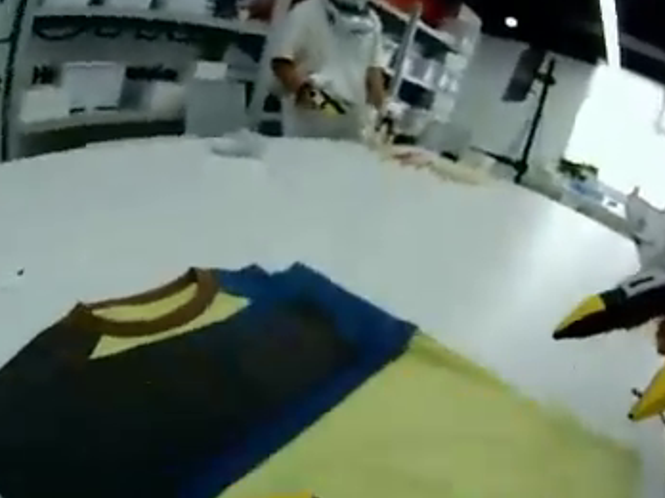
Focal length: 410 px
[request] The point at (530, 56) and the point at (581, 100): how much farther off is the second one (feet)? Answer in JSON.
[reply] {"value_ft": 8.6}
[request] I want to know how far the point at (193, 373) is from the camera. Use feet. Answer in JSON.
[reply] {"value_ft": 0.9}
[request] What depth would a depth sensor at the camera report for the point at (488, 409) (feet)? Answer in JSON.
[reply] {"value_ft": 0.9}
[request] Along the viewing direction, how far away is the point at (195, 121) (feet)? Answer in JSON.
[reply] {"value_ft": 7.0}
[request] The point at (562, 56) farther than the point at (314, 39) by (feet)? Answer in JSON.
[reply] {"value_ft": 9.8}
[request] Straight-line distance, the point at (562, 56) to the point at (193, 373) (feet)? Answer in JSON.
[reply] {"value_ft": 19.5}
